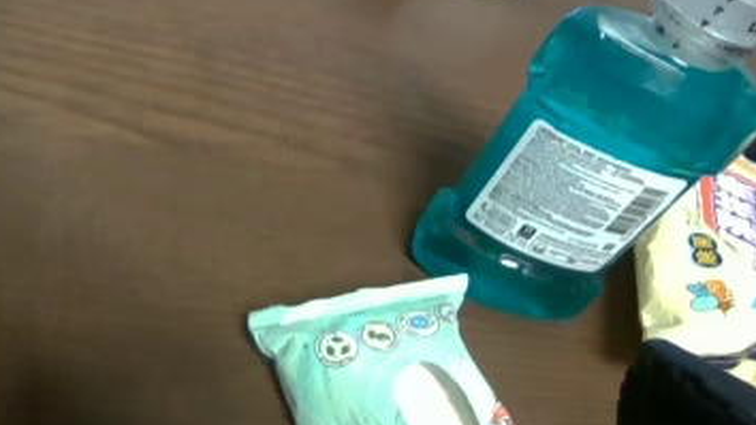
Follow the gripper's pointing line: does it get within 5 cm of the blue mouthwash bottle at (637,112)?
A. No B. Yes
A. No
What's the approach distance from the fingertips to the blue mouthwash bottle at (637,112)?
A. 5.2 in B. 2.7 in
A. 5.2 in
